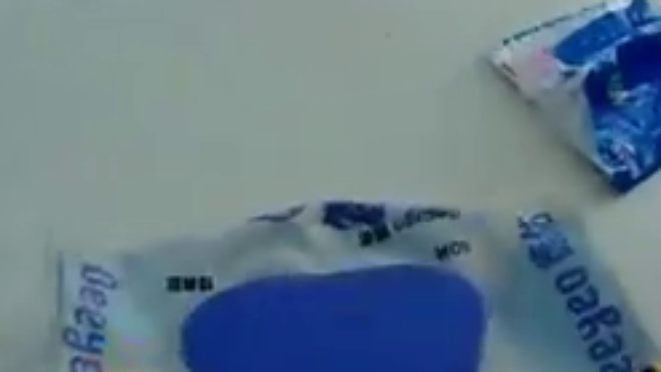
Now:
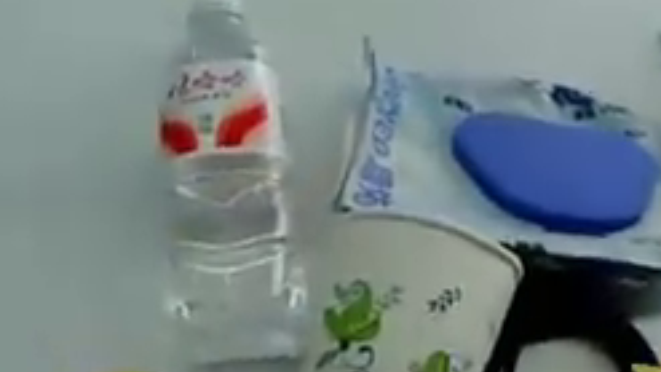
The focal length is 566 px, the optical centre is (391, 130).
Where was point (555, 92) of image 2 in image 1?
[328, 215]
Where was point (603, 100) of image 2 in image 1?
[401, 205]
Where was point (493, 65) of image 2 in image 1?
[242, 201]
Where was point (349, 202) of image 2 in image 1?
out of view
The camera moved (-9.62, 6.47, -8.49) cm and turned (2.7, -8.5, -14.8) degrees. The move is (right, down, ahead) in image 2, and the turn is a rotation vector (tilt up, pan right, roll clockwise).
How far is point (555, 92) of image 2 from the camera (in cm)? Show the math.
Same point in image 1: (328, 215)
Lens distortion: small
Without the rotation = (328, 215) rotated by (-2.7, 8.5, 14.8) degrees = (388, 233)
Disparity in x = 388 − 555 = -167 px
Pixels from centre = 388 − 391 = -3 px
Depth = (focal length × move right − pixels from centre × move ahead) / disparity = (566 × (-9.62) − (-3) × (-8.49)) / (-167) = (-5444.92 − 25.47) / (-167) = -5470.39 / (-167) = 32.8 cm
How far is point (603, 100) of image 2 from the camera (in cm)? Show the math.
Same point in image 1: (401, 205)
Lens distortion: too large to triangulate
Depth by eye ≈ 33.3 cm
